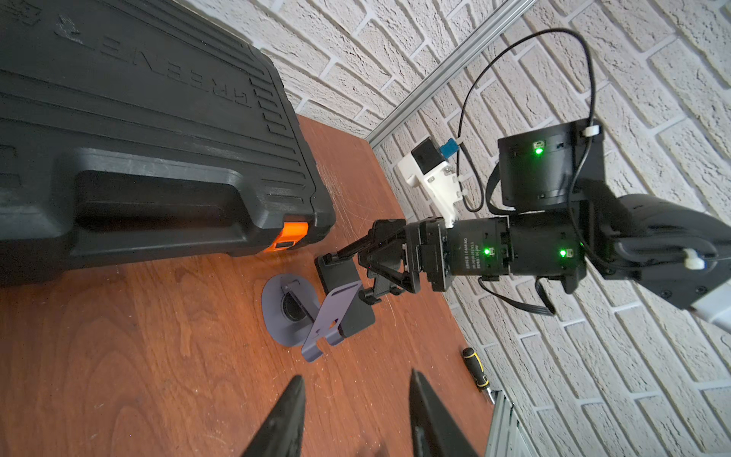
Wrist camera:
The in-plane displacement between the gripper axis and the black tool case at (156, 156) amounts to 155 mm to the left and 51 mm up.
The TCP must translate sideways to align with the round base disc, by 80 mm to the left.
Relative to my fingers, the orange latch is on my left.
The gripper's remaining advance to be level with the round base disc is 155 mm.
Looking down the gripper's axis, the fingertips are behind the black tool case by 138 mm.
